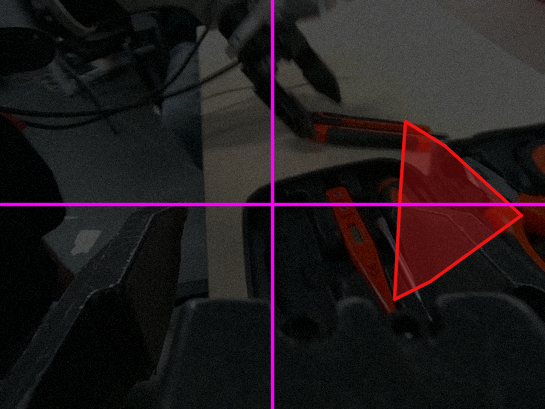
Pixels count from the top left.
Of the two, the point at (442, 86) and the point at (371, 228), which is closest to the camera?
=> point at (371, 228)
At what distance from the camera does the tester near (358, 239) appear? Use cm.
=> 23.4
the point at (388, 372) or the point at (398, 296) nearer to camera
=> point at (388, 372)
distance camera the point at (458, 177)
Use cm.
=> 26.1
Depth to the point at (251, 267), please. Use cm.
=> 21.6
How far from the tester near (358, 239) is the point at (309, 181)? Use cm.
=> 6.1
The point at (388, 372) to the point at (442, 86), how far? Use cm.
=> 41.4
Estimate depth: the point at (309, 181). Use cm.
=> 26.5
